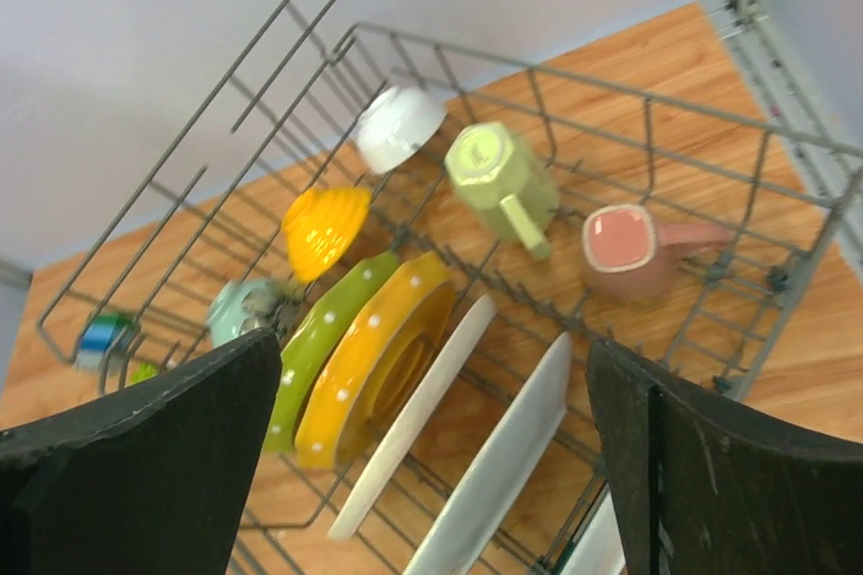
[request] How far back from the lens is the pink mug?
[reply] 14.6 inches
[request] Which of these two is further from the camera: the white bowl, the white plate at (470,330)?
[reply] The white bowl
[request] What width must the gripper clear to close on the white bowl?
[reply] 3.9 inches
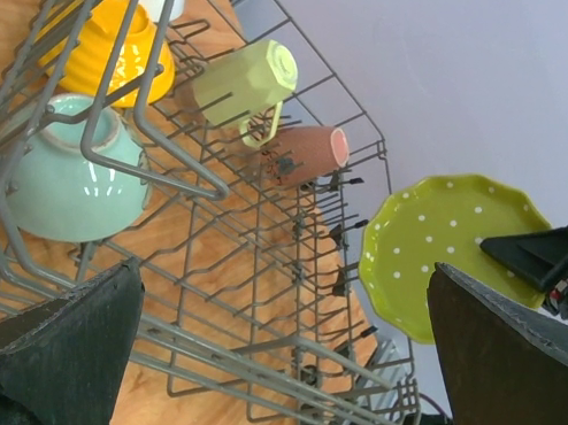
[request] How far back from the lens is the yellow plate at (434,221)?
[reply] 21.5 inches
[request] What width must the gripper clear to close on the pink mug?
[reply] 2.9 inches
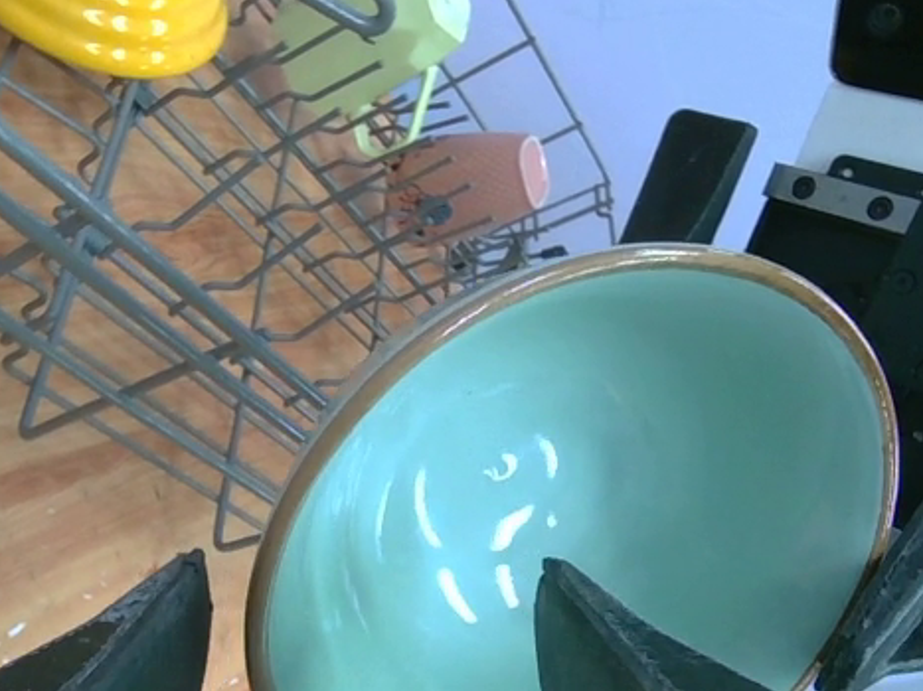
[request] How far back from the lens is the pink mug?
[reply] 23.5 inches
